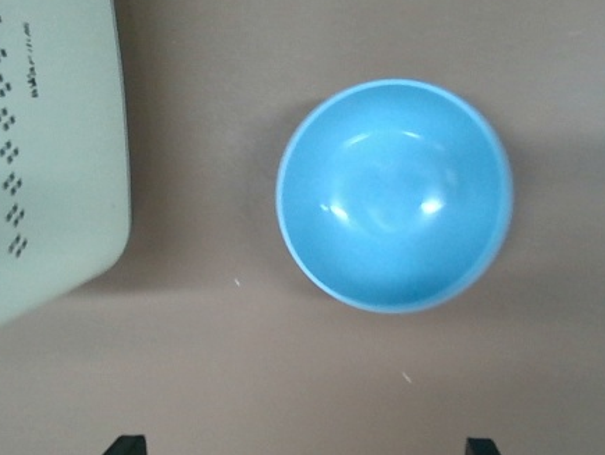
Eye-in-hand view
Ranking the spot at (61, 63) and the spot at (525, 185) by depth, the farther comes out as the spot at (525, 185).
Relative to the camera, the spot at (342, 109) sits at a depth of 308 millimetres.
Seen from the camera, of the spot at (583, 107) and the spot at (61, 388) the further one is the spot at (61, 388).
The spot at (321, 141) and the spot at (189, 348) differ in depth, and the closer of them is the spot at (321, 141).
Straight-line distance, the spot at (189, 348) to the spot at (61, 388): 101 millimetres.
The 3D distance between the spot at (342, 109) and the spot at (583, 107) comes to 156 millimetres.
